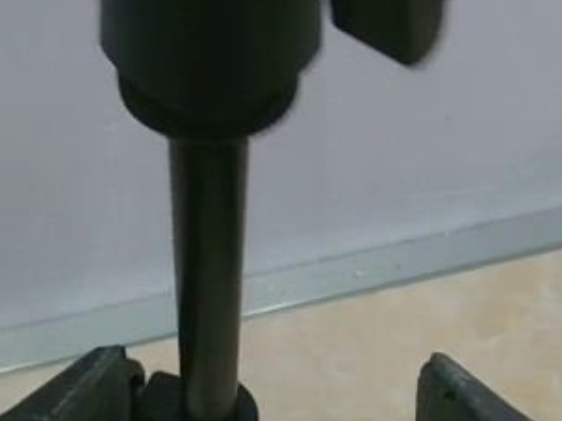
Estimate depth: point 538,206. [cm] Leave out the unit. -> 42.6
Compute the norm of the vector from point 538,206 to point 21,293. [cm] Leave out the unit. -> 26.4
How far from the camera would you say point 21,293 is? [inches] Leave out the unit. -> 13.6
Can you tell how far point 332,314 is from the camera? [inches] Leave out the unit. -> 14.2
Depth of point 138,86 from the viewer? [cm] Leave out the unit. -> 8.2
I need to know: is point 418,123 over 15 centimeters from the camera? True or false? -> True
